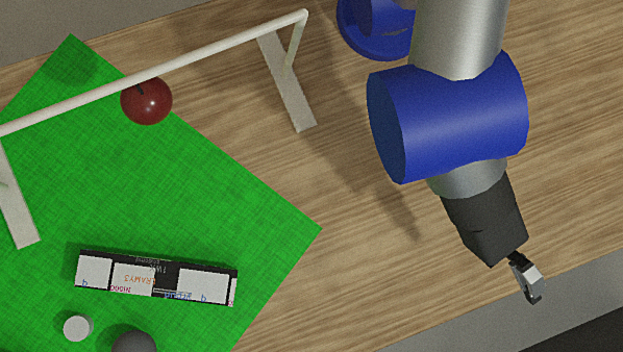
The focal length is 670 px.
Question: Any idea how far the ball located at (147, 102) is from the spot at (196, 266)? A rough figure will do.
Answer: Roughly 252 millimetres

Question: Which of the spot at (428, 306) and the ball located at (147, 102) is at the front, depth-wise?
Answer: The ball located at (147, 102)

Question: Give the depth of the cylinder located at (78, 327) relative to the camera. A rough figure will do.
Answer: Roughly 860 millimetres

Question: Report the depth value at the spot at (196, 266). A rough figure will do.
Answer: Roughly 873 millimetres

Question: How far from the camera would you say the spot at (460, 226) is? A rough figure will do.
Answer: Roughly 664 millimetres

